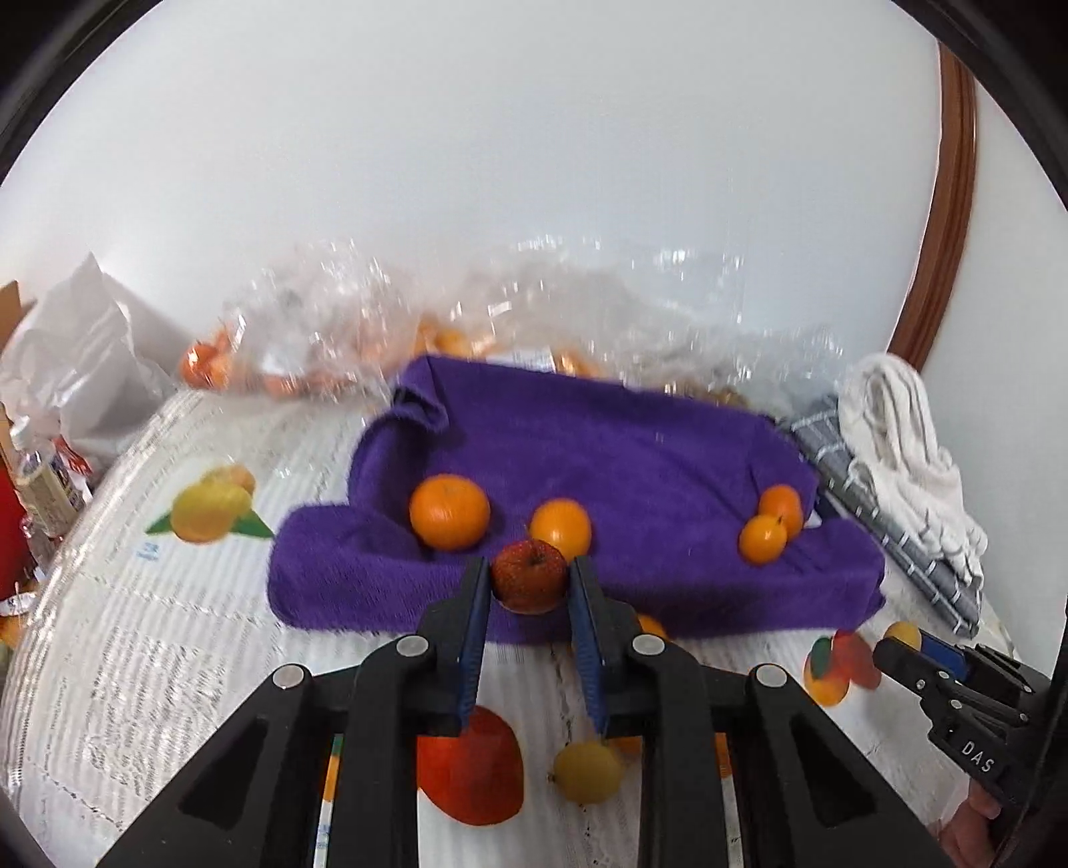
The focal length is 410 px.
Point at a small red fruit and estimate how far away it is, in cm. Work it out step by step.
Position in the image: (528, 573)
Edge pixels: (528, 539), (528, 614)
Span in the image = 614 − 539 = 75 px
Physical span ≈ 2.2 cm
Depth = focal length × physical span ÷ span in the image = 410 × 2.2 ÷ 75 = 12.0 cm
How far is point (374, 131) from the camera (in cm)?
27.2
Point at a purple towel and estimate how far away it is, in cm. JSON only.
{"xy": [669, 477], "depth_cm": 29.8}
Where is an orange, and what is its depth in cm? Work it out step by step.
Position in the image: (446, 507)
Edge pixels: (409, 512), (490, 512)
Span in the image = 490 − 409 = 81 px
Physical span ≈ 4.0 cm
Depth = focal length × physical span ÷ span in the image = 410 × 4.0 ÷ 81 = 20.2 cm
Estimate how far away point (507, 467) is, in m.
0.269
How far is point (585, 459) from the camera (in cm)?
29.4
